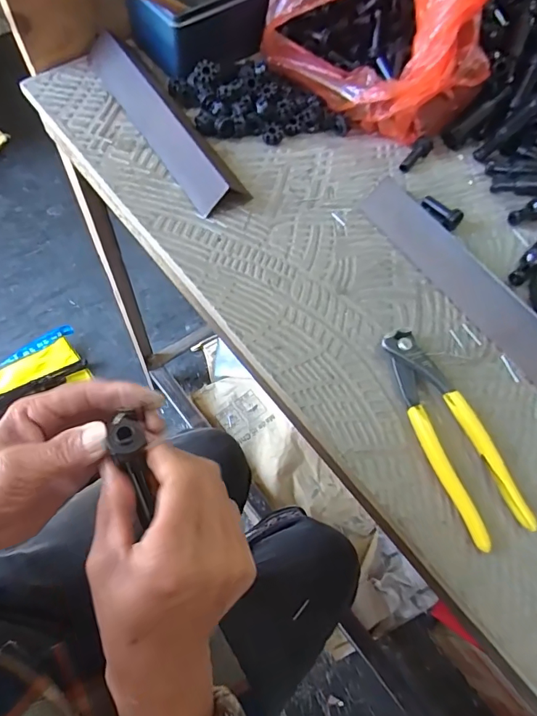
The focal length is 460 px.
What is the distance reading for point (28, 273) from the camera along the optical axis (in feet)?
4.411

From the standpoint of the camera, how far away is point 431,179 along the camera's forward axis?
46.9 cm

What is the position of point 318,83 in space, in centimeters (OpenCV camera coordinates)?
(4.7, -26.6, 48.0)

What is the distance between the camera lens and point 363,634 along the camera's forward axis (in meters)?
0.886

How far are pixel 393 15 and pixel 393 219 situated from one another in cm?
22.2

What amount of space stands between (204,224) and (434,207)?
20.6cm

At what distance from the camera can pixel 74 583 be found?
41.6 centimetres

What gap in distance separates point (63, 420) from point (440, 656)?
105.5 centimetres

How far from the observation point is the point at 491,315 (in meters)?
0.391

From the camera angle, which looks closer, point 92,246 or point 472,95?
point 472,95

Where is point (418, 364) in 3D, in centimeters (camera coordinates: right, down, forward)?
(11.3, 0.7, 35.7)

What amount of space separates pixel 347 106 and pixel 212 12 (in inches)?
6.19

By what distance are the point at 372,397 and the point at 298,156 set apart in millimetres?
255

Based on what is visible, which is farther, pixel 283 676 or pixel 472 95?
pixel 472 95

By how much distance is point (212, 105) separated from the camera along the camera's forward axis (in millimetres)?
460

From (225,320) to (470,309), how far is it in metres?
0.203

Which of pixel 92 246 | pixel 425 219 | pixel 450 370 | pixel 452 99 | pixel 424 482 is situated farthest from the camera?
pixel 92 246

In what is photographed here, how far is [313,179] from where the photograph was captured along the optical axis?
1.490 ft

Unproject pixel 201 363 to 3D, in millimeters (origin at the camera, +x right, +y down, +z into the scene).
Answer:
(-185, 22, 1251)

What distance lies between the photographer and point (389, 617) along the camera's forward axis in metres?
0.952

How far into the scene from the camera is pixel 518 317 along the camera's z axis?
0.380 metres

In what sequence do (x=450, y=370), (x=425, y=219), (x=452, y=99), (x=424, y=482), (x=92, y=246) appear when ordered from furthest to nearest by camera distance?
(x=92, y=246) > (x=452, y=99) > (x=425, y=219) > (x=450, y=370) > (x=424, y=482)
